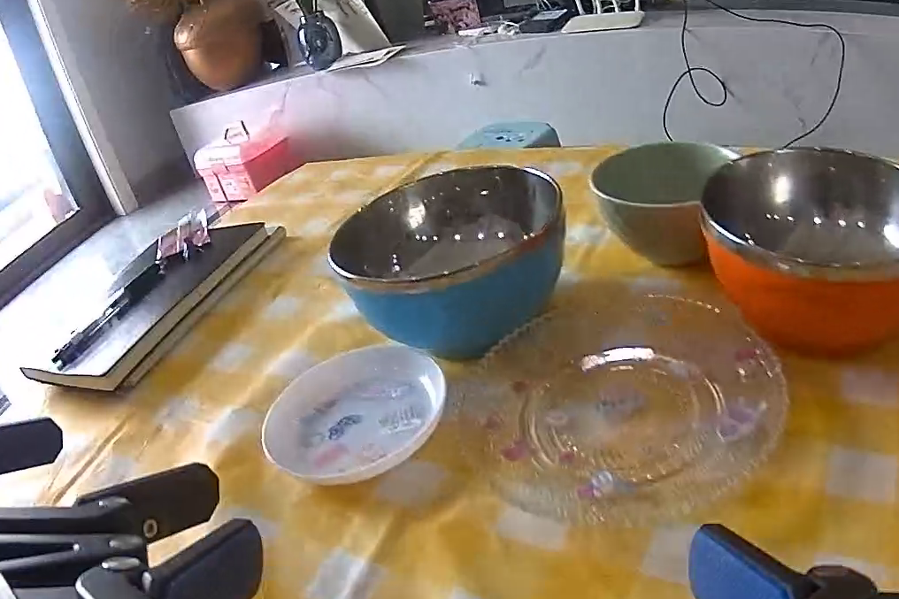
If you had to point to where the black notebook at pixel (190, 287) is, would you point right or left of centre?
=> left
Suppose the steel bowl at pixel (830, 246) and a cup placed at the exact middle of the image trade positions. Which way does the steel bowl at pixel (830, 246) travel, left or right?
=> left
